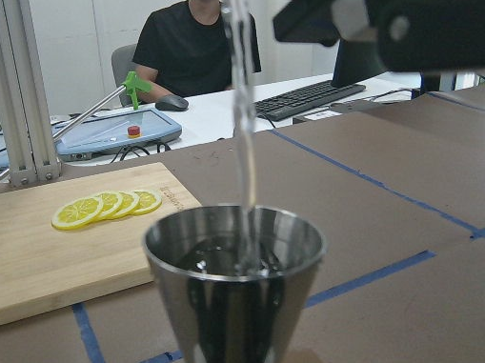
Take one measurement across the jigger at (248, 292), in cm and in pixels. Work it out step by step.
Actual size ≈ 3.6 cm
Opposite edges: (160, 292), (308, 292)
Size in pixels = 308 − 160 = 148 px
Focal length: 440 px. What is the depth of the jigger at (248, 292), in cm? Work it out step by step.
Distance = focal length × actual size / size in pixels = 440 × 3.6 / 148 = 10.7 cm
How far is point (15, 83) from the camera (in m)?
0.568
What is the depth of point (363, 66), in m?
0.959
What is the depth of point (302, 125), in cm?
81.1
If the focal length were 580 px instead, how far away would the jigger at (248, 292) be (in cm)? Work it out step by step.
Distance = focal length × actual size / size in pixels = 580 × 3.6 / 148 = 14.1 cm
